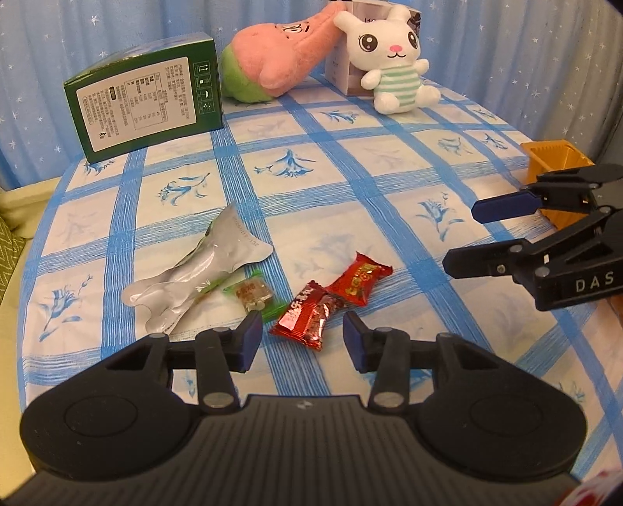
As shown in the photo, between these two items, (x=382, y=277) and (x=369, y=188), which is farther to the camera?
(x=369, y=188)

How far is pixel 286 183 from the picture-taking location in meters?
0.278

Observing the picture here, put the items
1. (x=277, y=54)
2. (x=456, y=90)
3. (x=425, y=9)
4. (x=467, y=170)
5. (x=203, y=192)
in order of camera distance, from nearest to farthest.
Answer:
1. (x=203, y=192)
2. (x=467, y=170)
3. (x=277, y=54)
4. (x=425, y=9)
5. (x=456, y=90)

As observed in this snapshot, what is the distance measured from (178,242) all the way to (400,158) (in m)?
0.258

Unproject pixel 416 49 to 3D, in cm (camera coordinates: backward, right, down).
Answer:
(-34.6, 17.1, -30.0)

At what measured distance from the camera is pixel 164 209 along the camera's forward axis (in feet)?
0.814

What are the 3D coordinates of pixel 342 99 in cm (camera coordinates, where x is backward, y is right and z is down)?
(-44.4, 6.5, -24.8)

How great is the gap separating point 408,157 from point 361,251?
165mm

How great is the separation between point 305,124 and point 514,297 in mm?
319

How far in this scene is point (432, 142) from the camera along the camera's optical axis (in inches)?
14.05

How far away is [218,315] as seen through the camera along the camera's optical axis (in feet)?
0.604

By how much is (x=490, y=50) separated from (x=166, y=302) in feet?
3.071

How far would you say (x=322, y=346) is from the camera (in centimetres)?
17.4

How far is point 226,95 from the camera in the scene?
42.9cm

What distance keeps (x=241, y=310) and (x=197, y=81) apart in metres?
0.283

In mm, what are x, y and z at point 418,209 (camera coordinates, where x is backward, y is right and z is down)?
(-263, 109, -35)

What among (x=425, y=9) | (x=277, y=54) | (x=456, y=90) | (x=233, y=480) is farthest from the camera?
(x=456, y=90)

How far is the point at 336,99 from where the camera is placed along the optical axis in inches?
17.47

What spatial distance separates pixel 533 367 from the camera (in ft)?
0.511

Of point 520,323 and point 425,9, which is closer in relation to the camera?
point 520,323

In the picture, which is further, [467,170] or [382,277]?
[467,170]

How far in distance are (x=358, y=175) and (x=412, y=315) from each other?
159mm

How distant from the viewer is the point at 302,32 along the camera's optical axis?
14.87 inches
